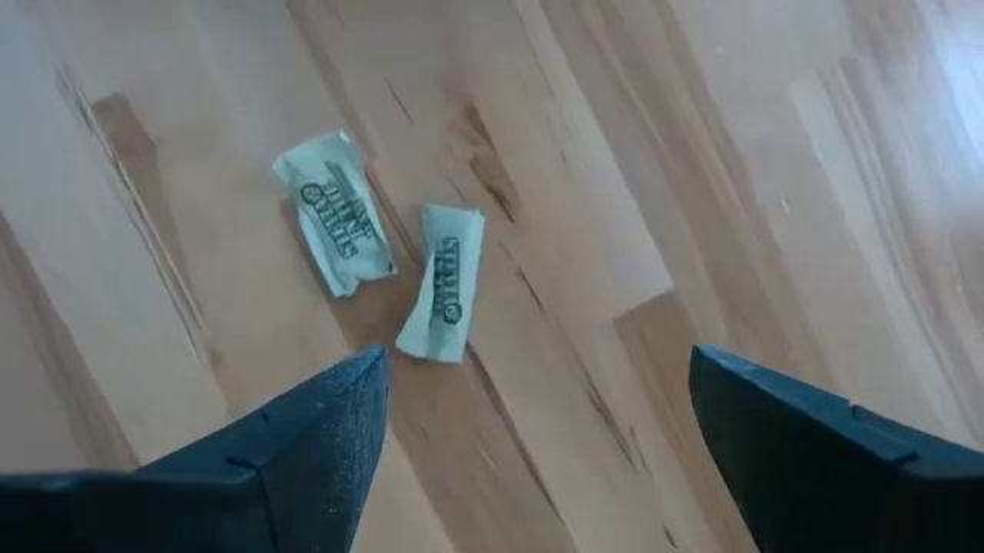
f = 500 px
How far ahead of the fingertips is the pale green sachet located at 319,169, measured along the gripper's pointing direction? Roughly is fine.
approx. 4 inches

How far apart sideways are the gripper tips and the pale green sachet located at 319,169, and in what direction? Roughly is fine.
left: 3 inches

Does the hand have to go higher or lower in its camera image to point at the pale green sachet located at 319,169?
up

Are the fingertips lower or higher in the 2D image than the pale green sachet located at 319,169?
lower

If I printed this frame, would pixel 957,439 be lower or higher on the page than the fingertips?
lower

